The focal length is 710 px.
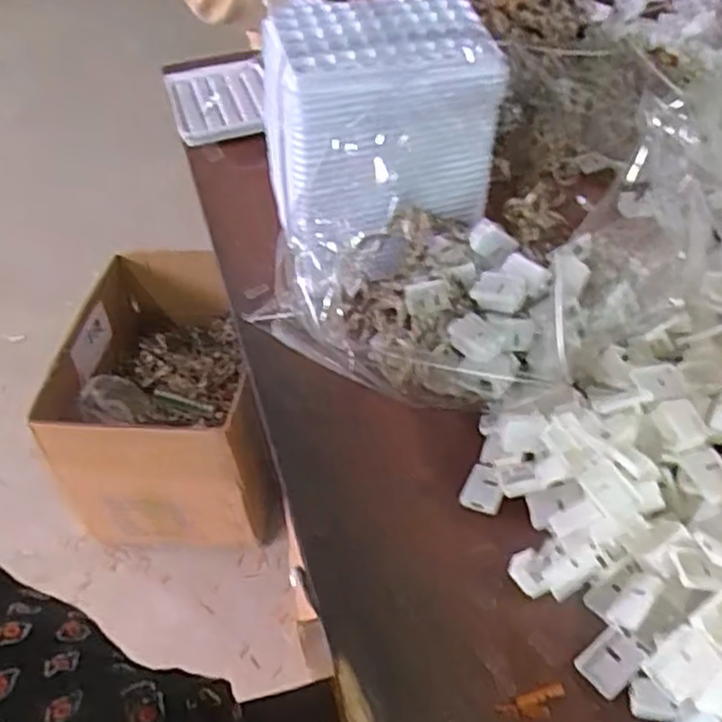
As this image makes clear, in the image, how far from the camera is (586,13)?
0.718 meters

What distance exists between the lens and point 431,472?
39.7cm

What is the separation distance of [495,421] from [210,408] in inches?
31.56

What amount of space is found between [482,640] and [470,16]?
0.364 meters

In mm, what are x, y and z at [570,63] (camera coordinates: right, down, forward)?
(177, -251, 596)

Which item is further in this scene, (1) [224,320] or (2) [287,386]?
(1) [224,320]

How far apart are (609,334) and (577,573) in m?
0.141

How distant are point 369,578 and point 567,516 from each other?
0.340 ft

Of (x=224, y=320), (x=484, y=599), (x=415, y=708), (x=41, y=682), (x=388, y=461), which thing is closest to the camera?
(x=41, y=682)

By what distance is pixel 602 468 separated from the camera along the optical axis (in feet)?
1.127

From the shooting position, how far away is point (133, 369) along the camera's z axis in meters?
1.174

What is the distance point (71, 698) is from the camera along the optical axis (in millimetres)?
250

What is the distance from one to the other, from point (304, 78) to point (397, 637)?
29.5 centimetres

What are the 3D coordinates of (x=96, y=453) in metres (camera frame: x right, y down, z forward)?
(-0.361, 0.126, 0.985)

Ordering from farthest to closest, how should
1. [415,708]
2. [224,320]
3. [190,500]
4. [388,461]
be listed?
[224,320] > [190,500] > [388,461] > [415,708]

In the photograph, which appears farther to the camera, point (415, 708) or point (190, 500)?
point (190, 500)

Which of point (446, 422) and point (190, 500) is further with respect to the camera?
point (190, 500)

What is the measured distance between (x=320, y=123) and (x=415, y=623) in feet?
0.904

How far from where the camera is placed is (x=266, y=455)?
3.575 feet

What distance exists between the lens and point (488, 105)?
41.9cm

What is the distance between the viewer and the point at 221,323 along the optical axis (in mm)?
1281

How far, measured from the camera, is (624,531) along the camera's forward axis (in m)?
0.345

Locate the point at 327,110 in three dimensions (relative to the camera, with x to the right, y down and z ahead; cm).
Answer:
(-1.9, -14.2, 40.3)
